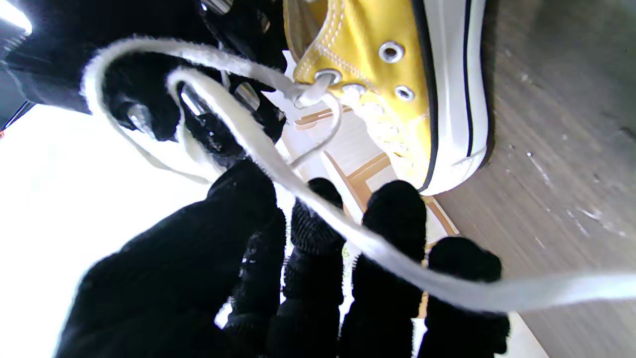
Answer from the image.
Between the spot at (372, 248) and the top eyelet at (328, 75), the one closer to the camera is the spot at (372, 248).
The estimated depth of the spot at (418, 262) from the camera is 8.4 cm.
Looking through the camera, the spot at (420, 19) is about 8.7 cm away.
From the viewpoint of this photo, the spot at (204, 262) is 6.3 cm away.
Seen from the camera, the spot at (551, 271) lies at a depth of 17.2 cm.
